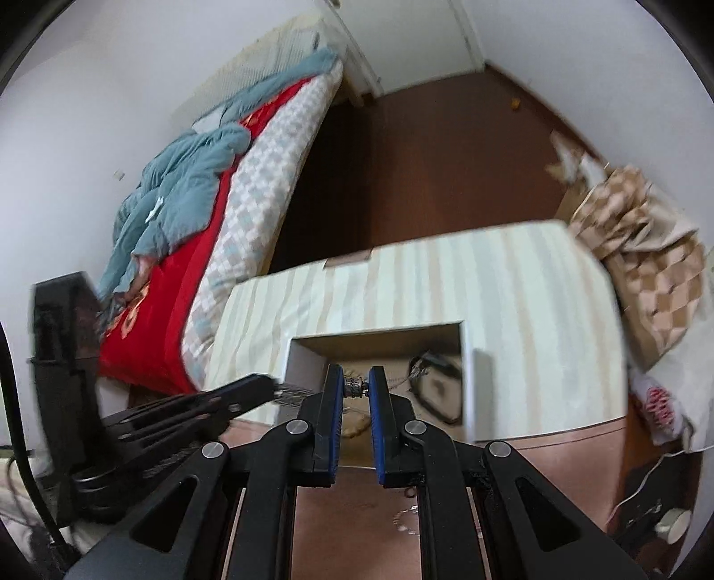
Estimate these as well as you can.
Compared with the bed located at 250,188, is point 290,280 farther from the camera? No.
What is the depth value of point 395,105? 149.0 centimetres.
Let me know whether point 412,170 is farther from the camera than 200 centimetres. No.
